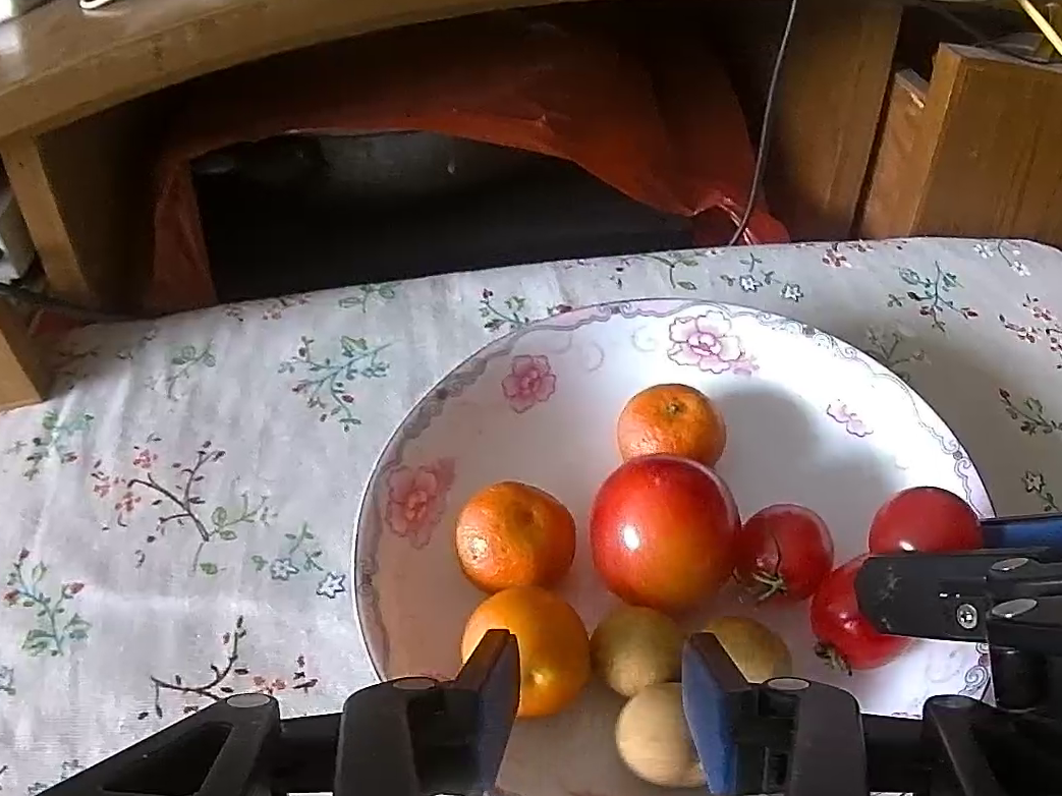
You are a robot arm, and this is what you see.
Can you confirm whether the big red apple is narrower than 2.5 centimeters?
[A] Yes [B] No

[B]

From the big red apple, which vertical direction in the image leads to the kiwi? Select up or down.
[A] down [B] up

[A]

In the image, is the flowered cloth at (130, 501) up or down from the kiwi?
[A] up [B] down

[A]

